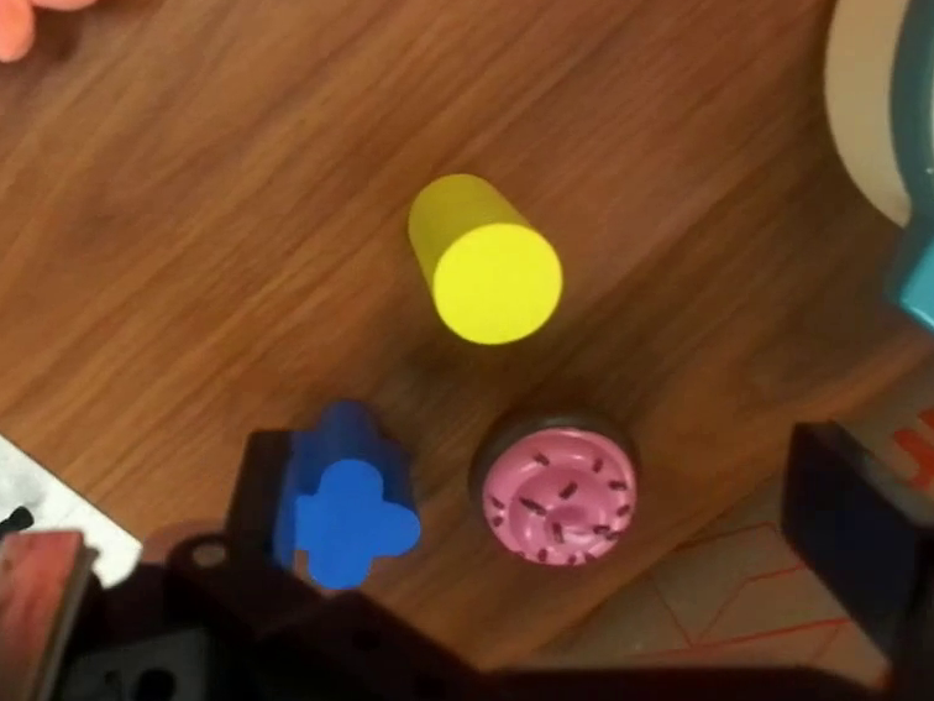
Operator: If the robot picked up the blue block @ x=356, y=523, which horizontal direction would it need to carry it to reach the pink cupcake @ x=560, y=495?
Robot: right
Operator: Is the pink cupcake @ x=560, y=495 too wide for the jaws at an opening of 3.1 centimetres?
Robot: yes
